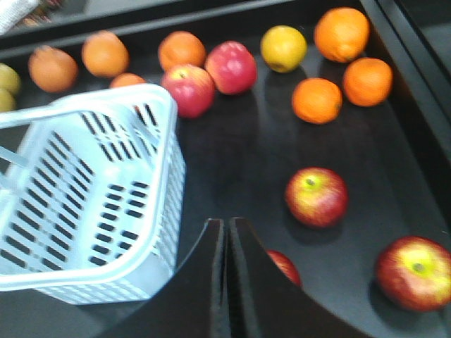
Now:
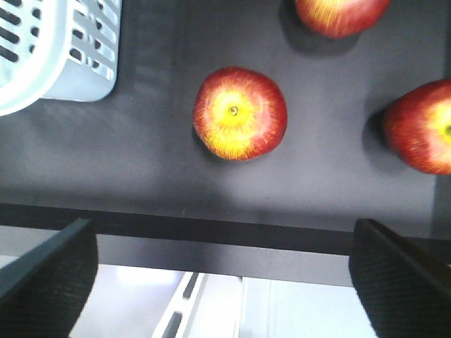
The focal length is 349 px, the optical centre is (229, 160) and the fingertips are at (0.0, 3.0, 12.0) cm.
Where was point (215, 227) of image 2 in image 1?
out of view
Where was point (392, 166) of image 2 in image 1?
[403, 320]
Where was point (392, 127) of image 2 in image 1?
[378, 276]
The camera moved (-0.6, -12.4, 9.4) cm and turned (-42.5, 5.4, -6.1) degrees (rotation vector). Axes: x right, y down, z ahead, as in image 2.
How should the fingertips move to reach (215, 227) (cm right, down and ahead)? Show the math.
Same point in image 1: out of view, so can't triangulate
Depth ≈ 31.7 cm
Right of the camera = (x - centre x) * depth / focal length = (215 - 229) * 31.7 / 349 = -1.3 cm
Down from the camera = (y - centre y) * depth / focal length = (227 - 160) * 31.7 / 349 = 6.1 cm
Offset = (right, down, depth) - fingertips = (-1.3, 6.1, 31.7) - (0.0, 3.0, 12.0) = (-1.3, 3.1, 19.7) cm
Would the fingertips close on that exact spot? no
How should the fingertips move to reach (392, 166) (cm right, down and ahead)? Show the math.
Same point in image 1: (403, 320)
Lens distortion: small
Without the rotation = (403, 320) rotated by (42.5, -5.4, 6.1) degrees = (351, 62)
Parallax in y = 62 - 166 = -104 px
Pixels from centre = 62 - 160 = -98 px
Depth = (focal length * move down - pixels from centre * move ahead) / parallax = (349 * (-12.4) - (-98) * 9.4) / (-104) = (-4327.6 - (-921.2)) / (-104) = -3406.4 / (-104) = 32.8 cm
Right of the camera ≈ 15.1 cm
Down from the camera ≈ 0.5 cm
Offset = (right, down, depth) - fingertips = (15.1, 0.5, 32.8) - (0.0, 3.0, 12.0) = (15.1, -2.5, 20.8) cm
Would the fingertips close on that exact spot? no
